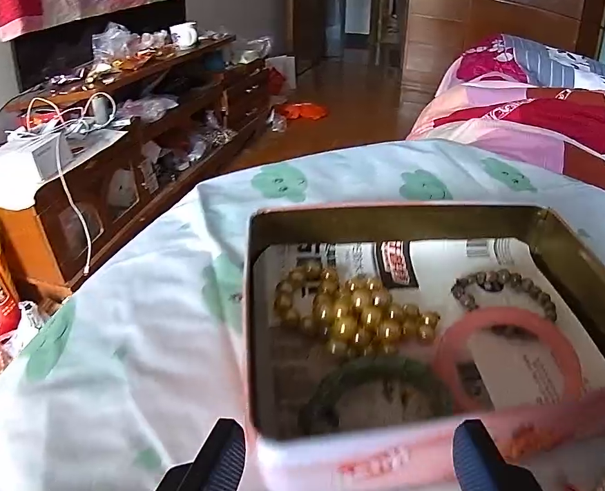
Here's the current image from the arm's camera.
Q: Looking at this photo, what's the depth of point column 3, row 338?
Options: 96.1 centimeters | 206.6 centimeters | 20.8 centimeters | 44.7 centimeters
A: 96.1 centimeters
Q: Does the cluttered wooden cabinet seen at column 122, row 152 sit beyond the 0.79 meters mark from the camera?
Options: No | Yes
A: Yes
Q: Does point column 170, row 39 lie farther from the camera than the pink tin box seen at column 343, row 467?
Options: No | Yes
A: Yes
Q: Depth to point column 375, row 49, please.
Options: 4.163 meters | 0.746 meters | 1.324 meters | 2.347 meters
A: 4.163 meters
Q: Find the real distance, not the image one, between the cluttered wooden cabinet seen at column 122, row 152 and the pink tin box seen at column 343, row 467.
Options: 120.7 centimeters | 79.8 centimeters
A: 120.7 centimeters
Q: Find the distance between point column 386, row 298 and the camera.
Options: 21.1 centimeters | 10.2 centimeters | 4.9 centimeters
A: 21.1 centimeters
